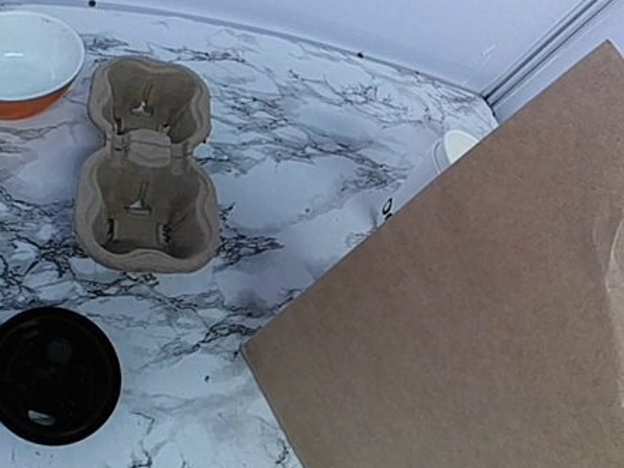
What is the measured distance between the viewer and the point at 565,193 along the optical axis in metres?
0.157

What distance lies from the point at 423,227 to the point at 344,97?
0.433 m

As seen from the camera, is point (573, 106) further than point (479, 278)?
No

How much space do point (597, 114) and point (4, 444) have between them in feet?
1.138

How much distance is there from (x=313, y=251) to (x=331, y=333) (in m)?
0.175

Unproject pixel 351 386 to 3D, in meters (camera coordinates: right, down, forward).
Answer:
(0.023, 0.089, 0.268)

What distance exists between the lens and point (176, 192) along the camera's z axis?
370 mm

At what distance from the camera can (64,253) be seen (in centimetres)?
31.8

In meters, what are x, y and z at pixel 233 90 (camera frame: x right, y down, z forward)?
(-0.086, -0.157, 0.503)

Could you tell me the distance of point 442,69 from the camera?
830 mm

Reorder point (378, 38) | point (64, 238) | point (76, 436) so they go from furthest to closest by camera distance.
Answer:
point (378, 38) > point (64, 238) > point (76, 436)

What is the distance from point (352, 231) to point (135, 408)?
27.5 centimetres

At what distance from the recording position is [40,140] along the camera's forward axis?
353mm

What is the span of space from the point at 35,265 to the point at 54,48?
0.646ft

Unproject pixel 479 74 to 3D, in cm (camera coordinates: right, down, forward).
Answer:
(32.3, -31.7, 85.7)

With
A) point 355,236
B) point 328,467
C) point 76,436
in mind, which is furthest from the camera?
point 355,236

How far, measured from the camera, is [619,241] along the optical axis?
14.4 centimetres

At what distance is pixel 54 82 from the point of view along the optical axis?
0.355 m

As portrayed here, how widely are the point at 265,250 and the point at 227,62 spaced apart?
0.248m

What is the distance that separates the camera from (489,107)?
0.868 metres

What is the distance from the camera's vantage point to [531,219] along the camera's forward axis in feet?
0.555

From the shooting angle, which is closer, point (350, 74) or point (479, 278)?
point (479, 278)

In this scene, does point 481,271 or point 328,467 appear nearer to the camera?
point 481,271
